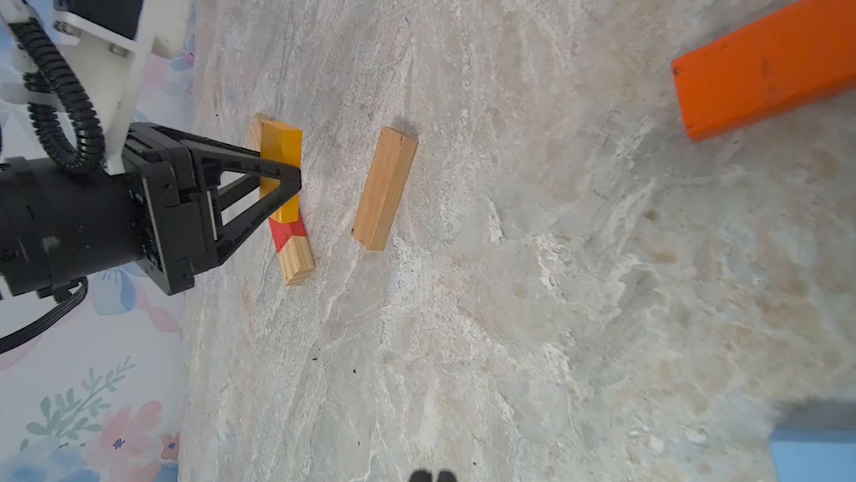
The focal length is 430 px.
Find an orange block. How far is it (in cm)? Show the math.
Position in the image: (839, 38)
Edge pixels: (778, 11), (810, 103)
Apparent span = sqrt((810 - 778)**2 + (103 - 11)**2) = 97 px
Actual span ~ 3.1 cm
Depth = focal length * actual span / apparent span = 430 * 3.1 / 97 = 13.7 cm
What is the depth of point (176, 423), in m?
0.638
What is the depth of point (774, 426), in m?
0.155
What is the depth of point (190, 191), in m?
0.223
